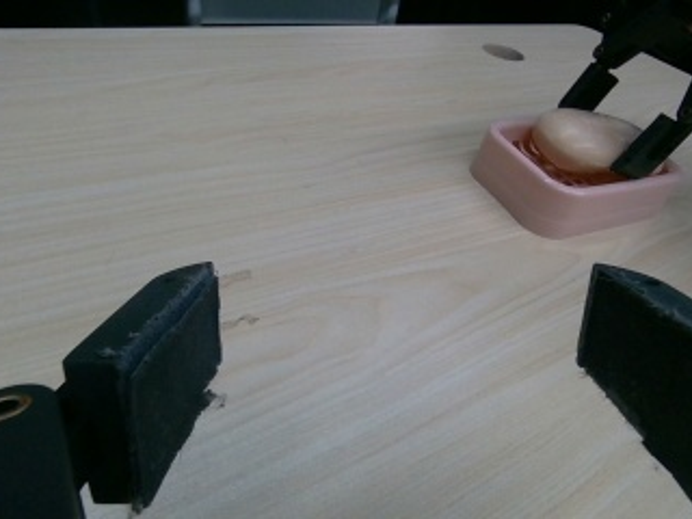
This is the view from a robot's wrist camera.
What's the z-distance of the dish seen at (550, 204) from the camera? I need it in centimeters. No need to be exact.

27 centimeters

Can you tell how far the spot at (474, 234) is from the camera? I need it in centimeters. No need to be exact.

28 centimeters

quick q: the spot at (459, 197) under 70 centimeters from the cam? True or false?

true

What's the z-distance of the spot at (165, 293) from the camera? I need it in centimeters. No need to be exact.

8 centimeters

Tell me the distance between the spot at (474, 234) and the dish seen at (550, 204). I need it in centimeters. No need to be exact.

5 centimeters

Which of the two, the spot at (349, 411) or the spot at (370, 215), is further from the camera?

the spot at (370, 215)

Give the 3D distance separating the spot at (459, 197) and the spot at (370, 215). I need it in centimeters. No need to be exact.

7 centimeters

